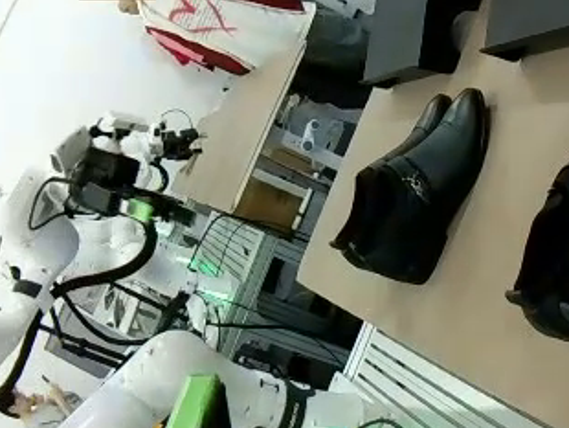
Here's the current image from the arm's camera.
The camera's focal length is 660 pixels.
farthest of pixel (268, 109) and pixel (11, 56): pixel (11, 56)
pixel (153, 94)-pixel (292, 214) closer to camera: pixel (292, 214)
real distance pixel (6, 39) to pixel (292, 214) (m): 2.4
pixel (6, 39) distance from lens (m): 4.4
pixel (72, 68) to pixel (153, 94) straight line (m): 0.6
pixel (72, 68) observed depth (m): 4.5
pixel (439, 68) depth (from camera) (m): 1.0
